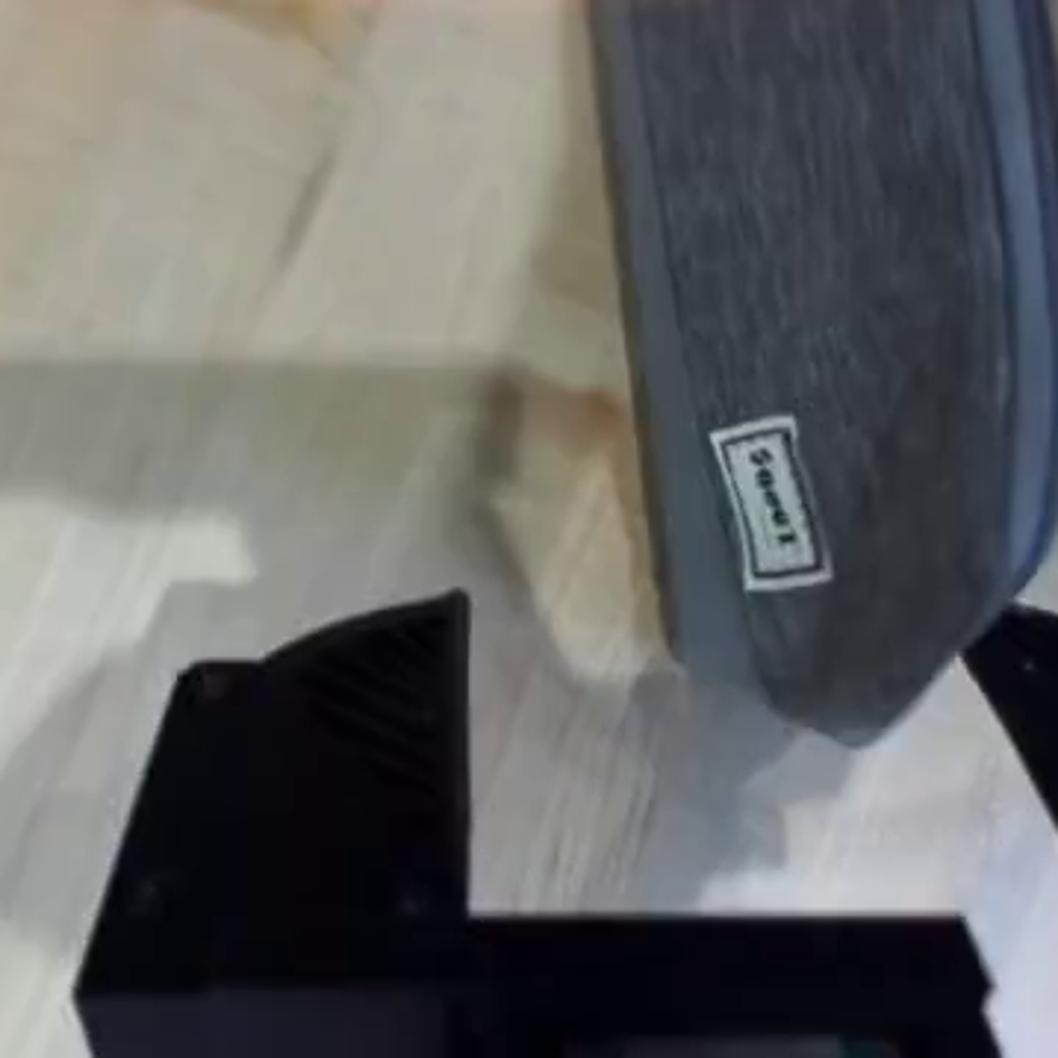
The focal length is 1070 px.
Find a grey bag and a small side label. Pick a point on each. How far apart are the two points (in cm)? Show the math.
Grey bag: pixel (918, 337), depth ≈ 20.2 cm
Small side label: pixel (761, 467), depth ≈ 23.9 cm
Gap across the image ≈ 2.9 cm
Depth gap = 23.9 - 20.2 = 3.7 cm
Total distance = sqrt(gap across the image^2 + depth gap^2) = sqrt(2.9^2 + 3.7^2) = 4.7 cm
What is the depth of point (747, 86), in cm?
22.5
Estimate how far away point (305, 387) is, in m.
0.250
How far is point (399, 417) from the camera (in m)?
0.255
